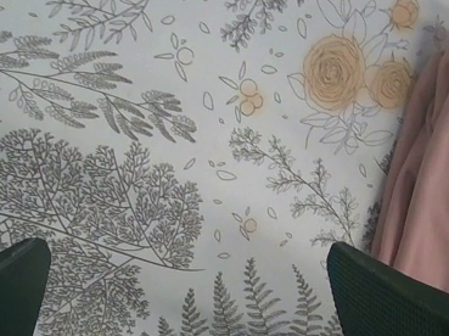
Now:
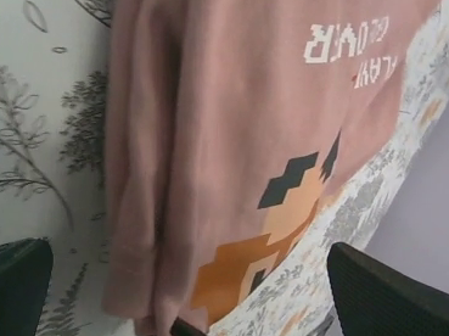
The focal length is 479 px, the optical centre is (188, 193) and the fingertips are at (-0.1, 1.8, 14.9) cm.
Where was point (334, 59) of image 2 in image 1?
out of view
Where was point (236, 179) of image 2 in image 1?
[442, 267]
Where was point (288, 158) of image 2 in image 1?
out of view
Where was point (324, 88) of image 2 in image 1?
out of view
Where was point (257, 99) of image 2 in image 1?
out of view
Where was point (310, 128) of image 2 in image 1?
out of view
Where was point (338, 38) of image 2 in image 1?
out of view
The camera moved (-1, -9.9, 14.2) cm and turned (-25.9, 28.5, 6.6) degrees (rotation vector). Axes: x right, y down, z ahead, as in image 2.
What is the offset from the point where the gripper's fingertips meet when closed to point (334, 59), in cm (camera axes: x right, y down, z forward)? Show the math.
Match in image 1: out of view, so can't triangulate
Depth by eye ≈ 17.4 cm
Right of the camera = (x - centre x) · depth / focal length = (334 - 188) · 17.4 / 479 = 5.3 cm
Down from the camera = (y - centre y) · depth / focal length = (59 - 193) · 17.4 / 479 = -4.9 cm
Offset = (right, down, depth) - fingertips = (5.3, -4.9, 17.4) - (-0.1, 1.8, 14.9) = (5.4, -6.7, 2.5) cm
Between the fingers? no
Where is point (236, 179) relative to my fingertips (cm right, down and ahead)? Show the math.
Match in image 1: (442, 267)
Lens distortion: small
With the camera's turn undone = (442, 267) rotated by (25.9, -28.5, -6.6) degrees = (179, 31)
Parallax in y = 31 - 179 = -148 px
Pixels from centre = 31 - 193 = -162 px
Depth = (focal length · move down - pixels from centre · move ahead) / parallax = (479 · (-9.9) - (-162) · 14.2) / (-148) = (-4742.1 - (-2300.4)) / (-148) = -2441.7 / (-148) = 16.5 cm
Right of the camera = (x - centre x) · depth / focal length = (236 - 188) · 16.5 / 479 = 1.7 cm
Down from the camera = (y - centre y) · depth / focal length = (179 - 193) · 16.5 / 479 = -0.5 cm
Offset = (right, down, depth) - fingertips = (1.7, -0.5, 16.5) - (-0.1, 1.8, 14.9) = (1.8, -2.3, 1.6) cm
Between the fingers? no
